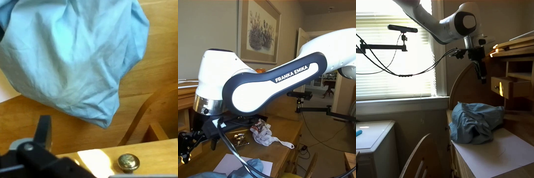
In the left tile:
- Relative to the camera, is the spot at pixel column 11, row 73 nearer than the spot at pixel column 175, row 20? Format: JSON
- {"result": true}
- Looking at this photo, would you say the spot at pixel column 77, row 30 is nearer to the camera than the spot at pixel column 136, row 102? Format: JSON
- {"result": true}
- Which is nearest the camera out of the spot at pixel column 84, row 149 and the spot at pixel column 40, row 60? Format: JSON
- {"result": "spot at pixel column 40, row 60"}
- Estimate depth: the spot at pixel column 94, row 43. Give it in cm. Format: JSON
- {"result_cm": 26.6}
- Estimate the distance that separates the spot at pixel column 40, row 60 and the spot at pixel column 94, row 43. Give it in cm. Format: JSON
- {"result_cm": 6.5}
